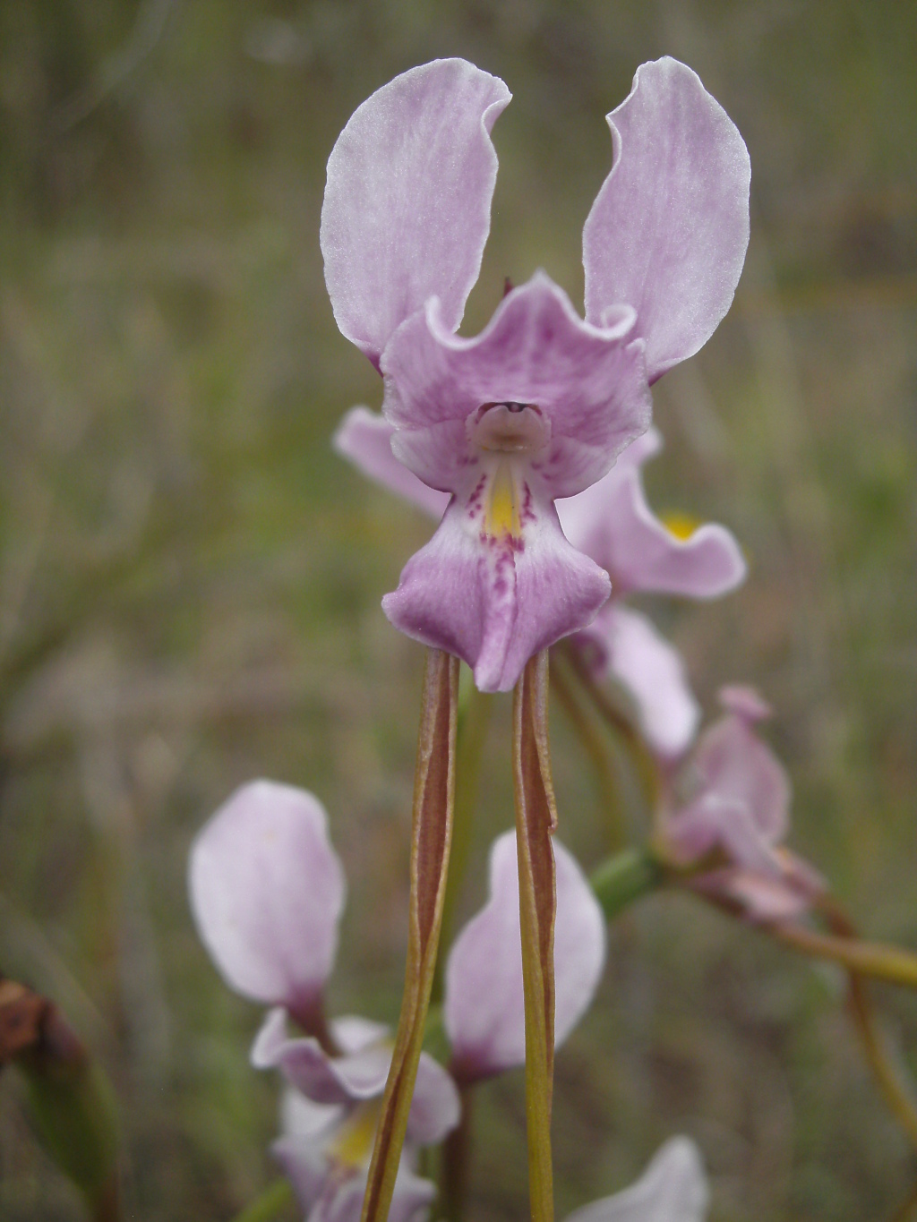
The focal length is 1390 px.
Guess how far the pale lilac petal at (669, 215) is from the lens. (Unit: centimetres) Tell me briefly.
Maybe 8 cm.
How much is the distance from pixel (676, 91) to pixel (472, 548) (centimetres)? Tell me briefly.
3 cm
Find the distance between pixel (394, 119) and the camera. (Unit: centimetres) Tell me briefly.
Close to 7 cm.
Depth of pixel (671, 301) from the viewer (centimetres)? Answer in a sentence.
It's about 8 cm away.
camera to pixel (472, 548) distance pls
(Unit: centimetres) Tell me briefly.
Roughly 8 cm from the viewpoint.
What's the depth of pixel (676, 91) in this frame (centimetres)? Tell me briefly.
7 cm or so.
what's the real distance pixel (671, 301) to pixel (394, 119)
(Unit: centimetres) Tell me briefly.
About 2 cm, straight-line.
